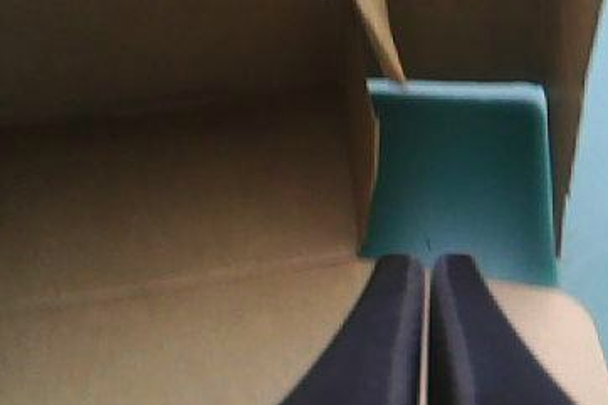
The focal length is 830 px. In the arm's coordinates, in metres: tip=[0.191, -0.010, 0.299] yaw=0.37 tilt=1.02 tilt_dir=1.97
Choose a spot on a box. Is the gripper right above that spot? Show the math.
Box: pixel (126, 121)
Going straight down, the gripper lands: below the picture
Error right in the picture: about -0.154 m
Error up in the picture: about 0.195 m
Picture right, in the arm's axes = (cos(yaw), sin(yaw)) = (cos(0.37), sin(0.37)) = (0.932, 0.362)
Picture up, in the arm's axes = (-sin(yaw), cos(yaw)) = (-0.362, 0.932)
Move = error right * picture right + error up * picture up = -0.154 * (0.932, 0.362) + 0.195 * (-0.362, 0.932) = (-0.214, 0.126) m
Goal = tip + move = (0.191, -0.010) + (-0.214, 0.126) = (-0.023, 0.116) m
Distance to move = sqrt((-0.214)^2 + 0.126^2) = 0.248 m
Lined up (within 0.02 m)? 0.248 >= 0.02, so no
